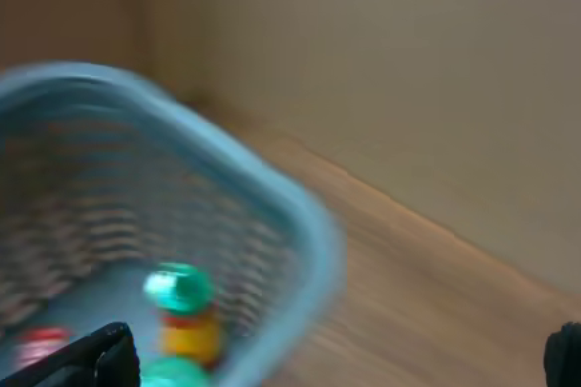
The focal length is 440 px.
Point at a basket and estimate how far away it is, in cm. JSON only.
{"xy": [87, 186], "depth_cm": 41.4}
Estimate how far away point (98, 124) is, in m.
0.377
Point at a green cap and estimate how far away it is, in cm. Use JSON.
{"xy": [179, 290], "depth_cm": 34.9}
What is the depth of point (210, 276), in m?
0.438
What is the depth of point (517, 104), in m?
0.518
